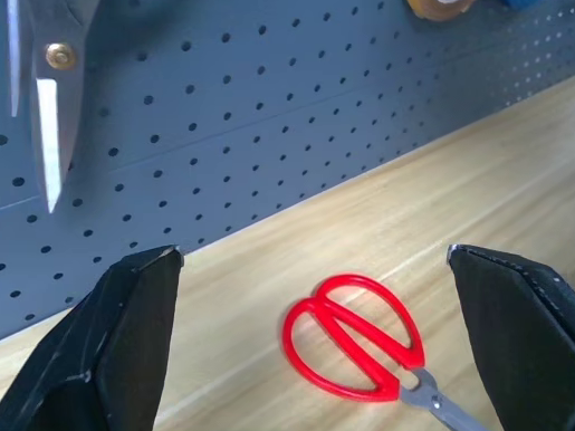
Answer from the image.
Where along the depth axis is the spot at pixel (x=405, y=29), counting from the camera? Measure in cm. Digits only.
33.0
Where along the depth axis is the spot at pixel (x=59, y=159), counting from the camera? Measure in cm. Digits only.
18.7
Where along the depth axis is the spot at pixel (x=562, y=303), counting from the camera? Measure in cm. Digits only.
7.2
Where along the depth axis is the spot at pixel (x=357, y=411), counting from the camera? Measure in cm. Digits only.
25.7
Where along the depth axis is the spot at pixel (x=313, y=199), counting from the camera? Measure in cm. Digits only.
38.1
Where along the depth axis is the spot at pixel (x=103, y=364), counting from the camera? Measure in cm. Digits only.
6.3
